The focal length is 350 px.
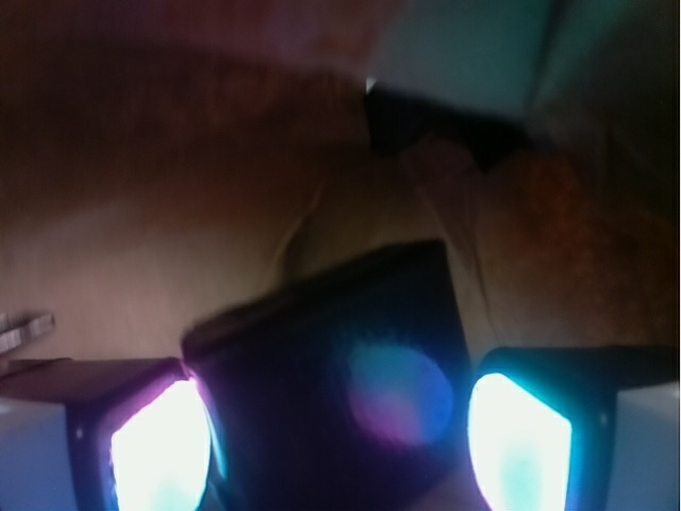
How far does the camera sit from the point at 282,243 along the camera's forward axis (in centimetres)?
8.7

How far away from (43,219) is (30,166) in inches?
0.46

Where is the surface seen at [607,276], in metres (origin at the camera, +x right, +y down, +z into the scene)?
(0.070, 0.004, 0.082)

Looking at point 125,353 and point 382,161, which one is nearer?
point 125,353

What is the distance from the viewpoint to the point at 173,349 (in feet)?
0.247

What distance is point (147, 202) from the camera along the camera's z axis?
0.080 meters

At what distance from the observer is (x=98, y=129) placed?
0.074 metres

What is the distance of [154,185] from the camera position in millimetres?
81

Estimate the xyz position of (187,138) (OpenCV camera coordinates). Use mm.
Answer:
(-32, -29, 83)

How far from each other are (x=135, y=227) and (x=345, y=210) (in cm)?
5.1

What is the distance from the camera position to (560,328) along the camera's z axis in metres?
0.087

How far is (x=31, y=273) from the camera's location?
0.072 m

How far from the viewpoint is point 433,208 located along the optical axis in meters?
0.096

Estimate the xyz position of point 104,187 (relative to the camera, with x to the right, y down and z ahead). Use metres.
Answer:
(-0.050, -0.017, 0.077)

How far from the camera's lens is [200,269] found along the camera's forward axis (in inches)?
3.18

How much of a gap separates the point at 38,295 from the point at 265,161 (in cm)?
6.0

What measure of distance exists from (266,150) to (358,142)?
26 mm

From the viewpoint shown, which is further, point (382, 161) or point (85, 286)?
point (382, 161)

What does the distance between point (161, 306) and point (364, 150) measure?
0.214 ft
